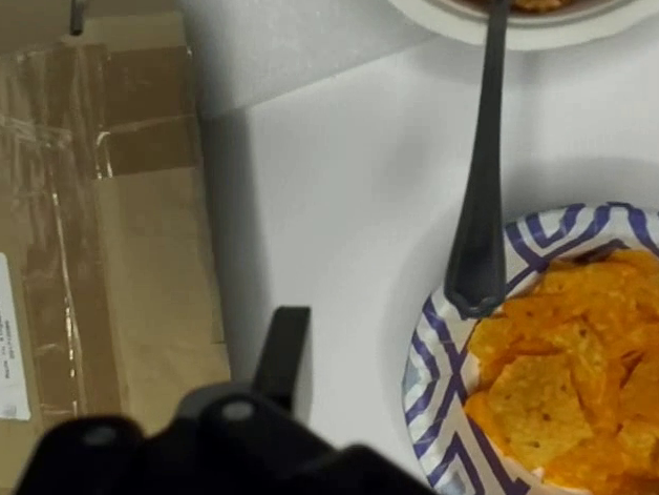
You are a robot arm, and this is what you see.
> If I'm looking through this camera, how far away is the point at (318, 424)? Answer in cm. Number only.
36.5
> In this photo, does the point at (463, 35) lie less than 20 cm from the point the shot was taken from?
No
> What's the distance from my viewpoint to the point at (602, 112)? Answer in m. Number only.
0.303
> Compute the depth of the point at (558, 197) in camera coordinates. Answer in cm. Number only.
31.4
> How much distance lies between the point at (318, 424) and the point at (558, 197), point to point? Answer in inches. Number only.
6.0
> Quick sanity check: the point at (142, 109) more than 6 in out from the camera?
Yes
